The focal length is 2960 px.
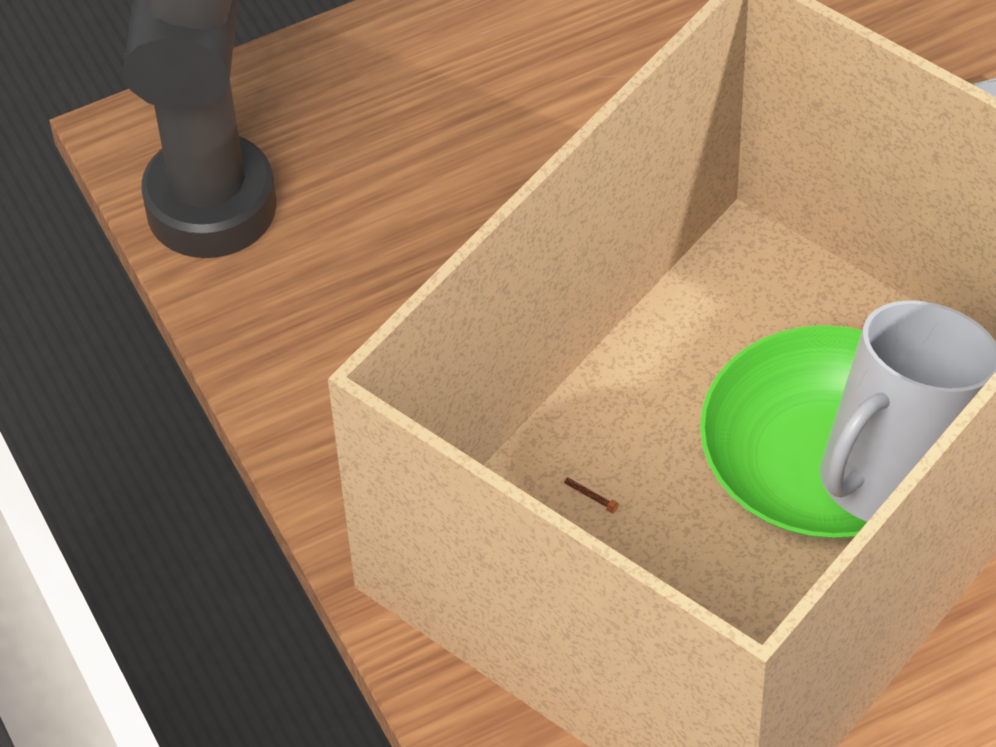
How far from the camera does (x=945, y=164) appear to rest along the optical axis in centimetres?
182.5

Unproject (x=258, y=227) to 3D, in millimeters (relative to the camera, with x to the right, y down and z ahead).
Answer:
(-161, -98, 1983)

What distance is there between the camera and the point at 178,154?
6.333ft

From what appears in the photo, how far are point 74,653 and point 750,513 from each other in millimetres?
444

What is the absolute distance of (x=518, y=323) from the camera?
5.939ft

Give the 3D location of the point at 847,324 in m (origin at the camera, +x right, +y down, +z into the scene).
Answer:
(0.229, -0.032, 1.937)

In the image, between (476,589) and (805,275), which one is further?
(805,275)

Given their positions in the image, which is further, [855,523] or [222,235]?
[222,235]

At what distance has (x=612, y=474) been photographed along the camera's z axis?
1.872 m

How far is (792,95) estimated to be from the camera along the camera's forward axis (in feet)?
6.172

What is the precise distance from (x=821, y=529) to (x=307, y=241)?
413 millimetres

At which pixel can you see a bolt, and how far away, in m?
(594, 496), 1.856 m

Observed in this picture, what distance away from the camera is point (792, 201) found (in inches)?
77.19

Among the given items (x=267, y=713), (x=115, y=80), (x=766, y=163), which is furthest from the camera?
(x=115, y=80)

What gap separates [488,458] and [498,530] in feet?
0.790

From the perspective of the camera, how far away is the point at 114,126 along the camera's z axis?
6.759 ft

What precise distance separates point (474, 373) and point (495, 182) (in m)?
0.261

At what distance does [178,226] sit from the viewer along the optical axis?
1964 millimetres
